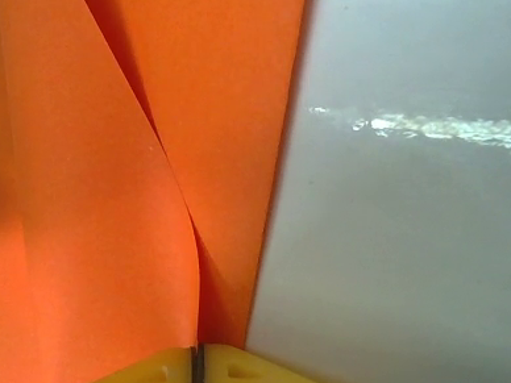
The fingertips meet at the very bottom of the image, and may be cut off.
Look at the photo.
gripper-frame vertical shift to the paper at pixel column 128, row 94 (centimeters; positive means down) = -4.5
forward end effector travel left to the paper (centimeters) = 2.2
lateral correction for the paper (centimeters; positive means right) = -1.3
